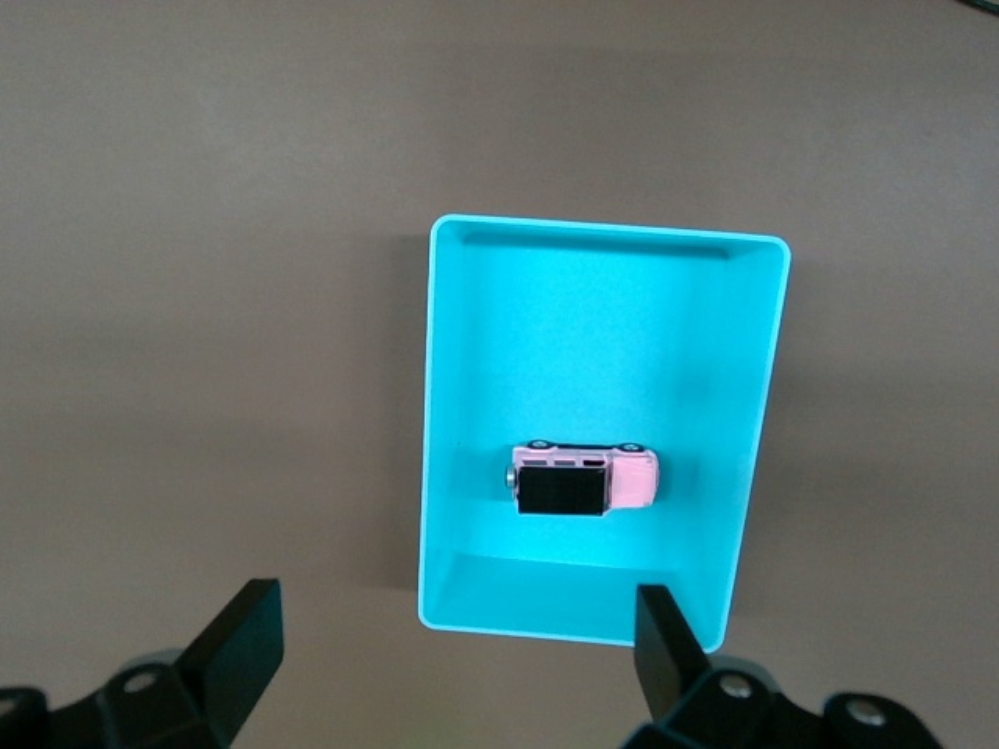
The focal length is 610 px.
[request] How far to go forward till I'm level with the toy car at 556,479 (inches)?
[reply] 12.8 inches from the fingertips.
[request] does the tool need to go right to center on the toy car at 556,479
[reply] yes
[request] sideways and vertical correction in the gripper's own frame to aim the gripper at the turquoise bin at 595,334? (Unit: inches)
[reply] Shift 3.7 inches to the right and 2.1 inches up.
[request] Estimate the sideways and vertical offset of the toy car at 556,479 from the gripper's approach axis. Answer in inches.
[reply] Aligning the claw with the toy car at 556,479 in the gripper frame takes 2.3 inches to the right and 2.5 inches down.
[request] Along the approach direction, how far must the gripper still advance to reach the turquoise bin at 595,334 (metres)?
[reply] That'd be 0.360 metres.
